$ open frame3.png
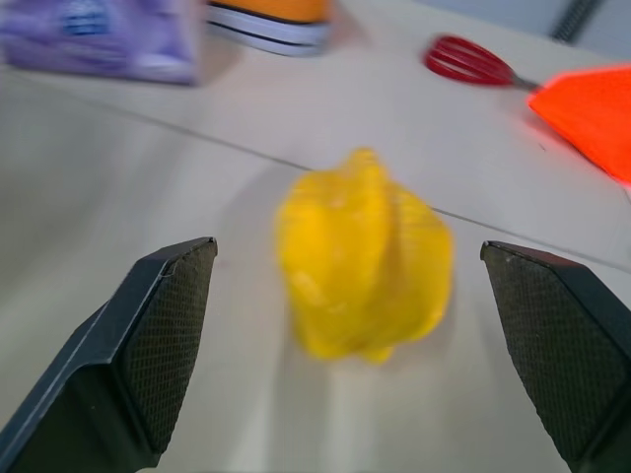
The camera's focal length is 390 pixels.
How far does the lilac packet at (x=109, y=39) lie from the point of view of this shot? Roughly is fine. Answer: 24 cm
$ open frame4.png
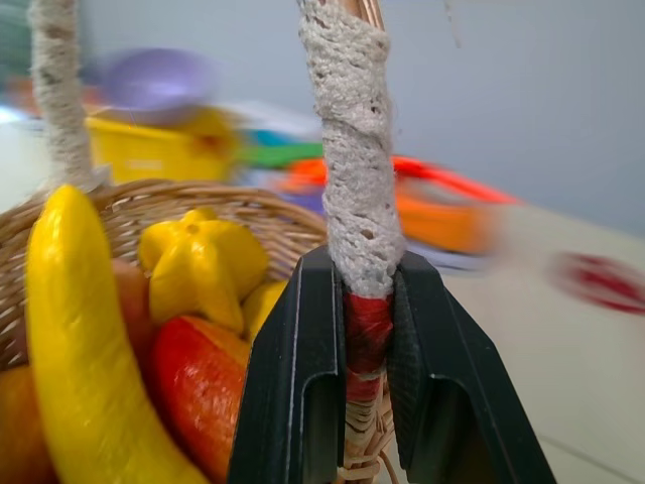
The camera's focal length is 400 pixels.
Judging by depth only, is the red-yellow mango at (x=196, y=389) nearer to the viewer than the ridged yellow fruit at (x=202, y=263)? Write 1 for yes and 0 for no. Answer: 1
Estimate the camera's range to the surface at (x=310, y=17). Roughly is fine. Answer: 7 cm
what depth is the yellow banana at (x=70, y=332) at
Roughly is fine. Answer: 13 cm
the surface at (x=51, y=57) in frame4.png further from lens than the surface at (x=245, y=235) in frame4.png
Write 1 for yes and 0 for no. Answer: 0
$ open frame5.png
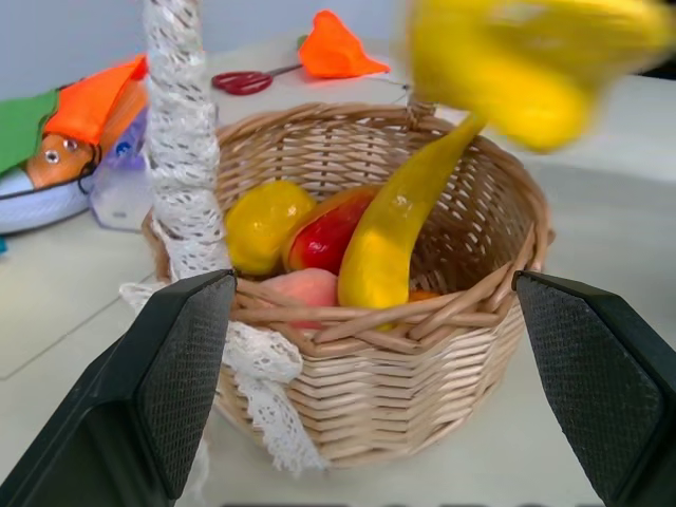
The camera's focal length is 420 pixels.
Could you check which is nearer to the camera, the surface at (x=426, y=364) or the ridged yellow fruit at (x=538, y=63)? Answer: The ridged yellow fruit at (x=538, y=63)
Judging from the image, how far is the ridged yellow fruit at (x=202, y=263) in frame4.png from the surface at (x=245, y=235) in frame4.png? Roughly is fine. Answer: 3 cm
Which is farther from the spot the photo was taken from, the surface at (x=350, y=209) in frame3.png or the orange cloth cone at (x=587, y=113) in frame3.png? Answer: The orange cloth cone at (x=587, y=113) in frame3.png
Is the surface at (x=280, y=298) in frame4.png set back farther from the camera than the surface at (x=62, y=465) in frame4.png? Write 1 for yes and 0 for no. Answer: 0
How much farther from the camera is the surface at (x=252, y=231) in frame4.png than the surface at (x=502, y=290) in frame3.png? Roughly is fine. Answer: 15 cm
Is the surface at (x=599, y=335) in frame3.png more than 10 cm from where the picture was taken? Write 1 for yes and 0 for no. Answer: 0
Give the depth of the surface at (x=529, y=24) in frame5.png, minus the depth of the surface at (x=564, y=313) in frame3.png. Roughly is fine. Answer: 5 cm
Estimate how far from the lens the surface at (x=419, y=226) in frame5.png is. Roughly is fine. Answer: 22 cm
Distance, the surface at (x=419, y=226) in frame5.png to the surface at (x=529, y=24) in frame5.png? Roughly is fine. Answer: 12 cm
